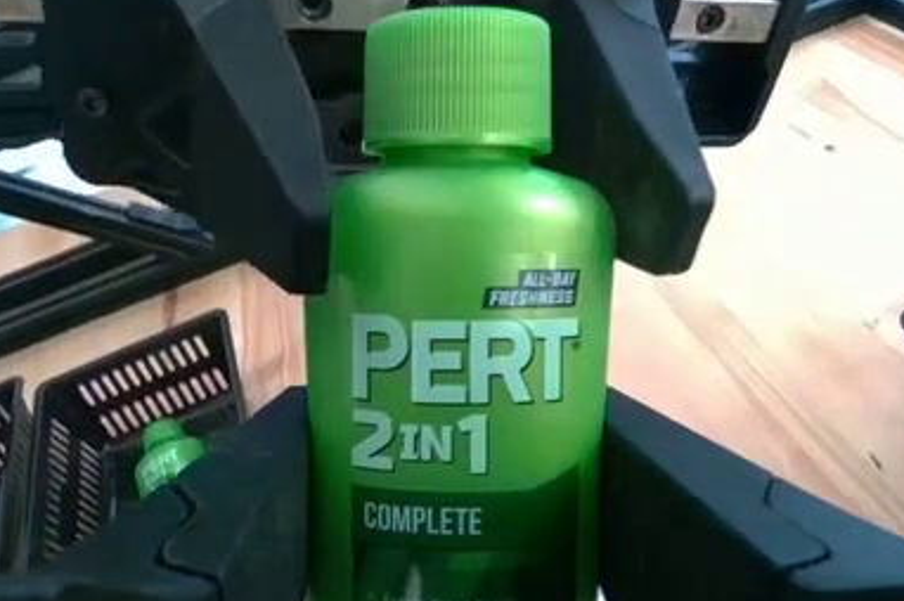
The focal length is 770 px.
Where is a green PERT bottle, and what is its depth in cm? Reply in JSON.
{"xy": [457, 313], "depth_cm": 8.0}
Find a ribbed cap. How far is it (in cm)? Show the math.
Location: (457, 57)
Edge pixels: (365, 80), (550, 80)
Size in the image = 550 - 365 = 185 px
Physical size ≈ 2.1 cm
Distance = focal length * physical size / size in the image = 770 * 2.1 / 185 = 8.7 cm
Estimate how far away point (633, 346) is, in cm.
38.7
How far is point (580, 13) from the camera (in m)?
0.106
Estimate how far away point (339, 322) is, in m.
0.086
